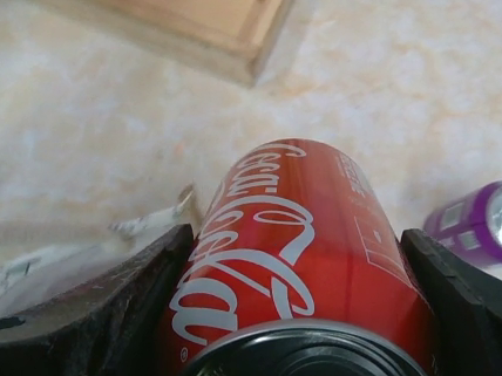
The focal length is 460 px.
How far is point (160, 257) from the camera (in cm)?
11.4
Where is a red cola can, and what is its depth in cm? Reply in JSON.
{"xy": [297, 328], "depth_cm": 8.0}
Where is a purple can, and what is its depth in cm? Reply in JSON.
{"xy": [497, 224], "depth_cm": 33.3}
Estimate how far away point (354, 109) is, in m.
0.46
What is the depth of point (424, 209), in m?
0.45
